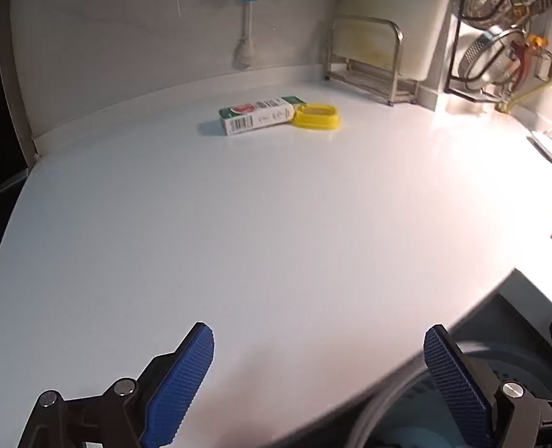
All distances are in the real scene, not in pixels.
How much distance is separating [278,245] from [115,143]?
14.33 inches

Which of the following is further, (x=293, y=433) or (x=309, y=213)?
(x=309, y=213)

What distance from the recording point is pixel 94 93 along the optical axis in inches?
18.12

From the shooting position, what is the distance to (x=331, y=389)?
0.486 feet

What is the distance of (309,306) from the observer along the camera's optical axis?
7.60 inches

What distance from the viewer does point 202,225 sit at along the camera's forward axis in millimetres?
261

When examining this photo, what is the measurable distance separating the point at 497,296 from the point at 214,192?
0.307 metres

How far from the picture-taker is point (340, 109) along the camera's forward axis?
0.484 m

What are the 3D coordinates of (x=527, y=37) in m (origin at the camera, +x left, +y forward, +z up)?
(-0.575, 0.421, 0.480)

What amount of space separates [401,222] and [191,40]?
517 millimetres

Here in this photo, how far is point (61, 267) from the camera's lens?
0.747 feet

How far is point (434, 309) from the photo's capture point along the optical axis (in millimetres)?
182

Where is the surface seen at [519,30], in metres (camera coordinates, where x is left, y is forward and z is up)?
(-0.431, 0.332, 0.386)

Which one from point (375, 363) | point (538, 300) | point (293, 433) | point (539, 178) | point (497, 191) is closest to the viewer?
point (293, 433)

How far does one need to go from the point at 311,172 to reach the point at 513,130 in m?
0.529

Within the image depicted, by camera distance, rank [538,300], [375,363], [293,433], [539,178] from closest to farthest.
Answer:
[293,433] → [375,363] → [538,300] → [539,178]

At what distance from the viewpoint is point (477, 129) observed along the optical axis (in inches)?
18.08

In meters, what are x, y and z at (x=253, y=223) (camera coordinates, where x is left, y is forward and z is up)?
(0.020, 0.260, 0.001)

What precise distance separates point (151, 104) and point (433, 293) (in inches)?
22.68

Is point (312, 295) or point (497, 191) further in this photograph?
point (497, 191)

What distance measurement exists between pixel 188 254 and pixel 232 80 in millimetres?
475

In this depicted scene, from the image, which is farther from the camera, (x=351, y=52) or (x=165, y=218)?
(x=351, y=52)

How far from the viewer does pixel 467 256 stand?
21.8 centimetres
